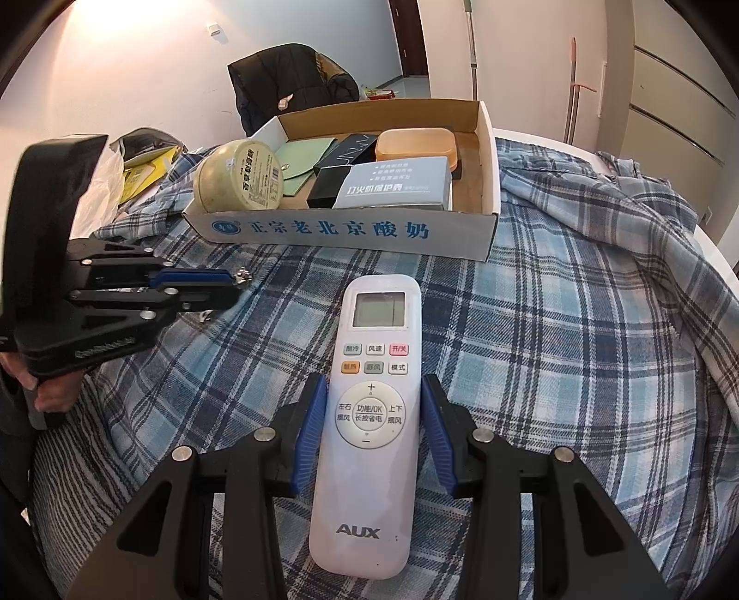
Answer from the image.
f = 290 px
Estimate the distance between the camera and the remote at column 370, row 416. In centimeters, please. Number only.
10.8
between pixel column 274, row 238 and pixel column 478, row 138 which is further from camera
pixel column 478, row 138
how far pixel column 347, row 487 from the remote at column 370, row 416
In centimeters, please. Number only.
3.1
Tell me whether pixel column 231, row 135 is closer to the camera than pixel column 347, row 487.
nope
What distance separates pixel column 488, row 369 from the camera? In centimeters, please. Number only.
12.6
